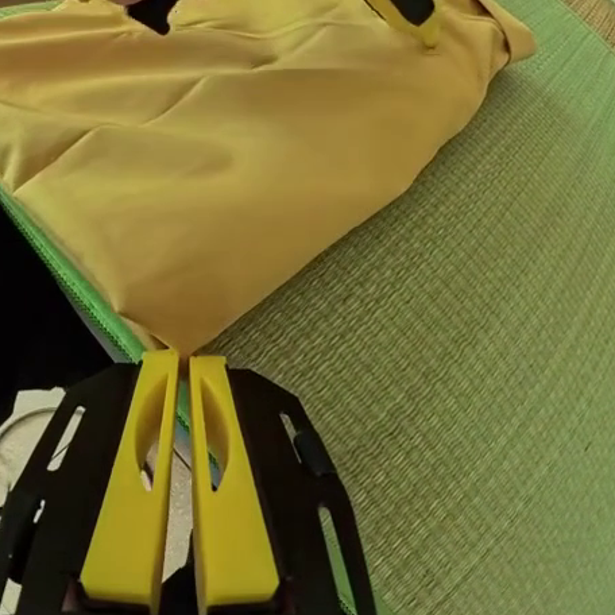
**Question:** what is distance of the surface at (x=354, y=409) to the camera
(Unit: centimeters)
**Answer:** 20.8 centimeters

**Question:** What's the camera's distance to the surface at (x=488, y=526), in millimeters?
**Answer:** 209 millimeters

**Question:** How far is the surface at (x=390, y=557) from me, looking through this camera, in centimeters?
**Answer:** 19.1 centimeters

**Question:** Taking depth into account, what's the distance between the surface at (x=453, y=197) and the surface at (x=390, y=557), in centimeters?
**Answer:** 23.1 centimeters

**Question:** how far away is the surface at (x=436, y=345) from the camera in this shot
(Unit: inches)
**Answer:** 9.0 inches

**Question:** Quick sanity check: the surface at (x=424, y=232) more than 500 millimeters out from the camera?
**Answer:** No

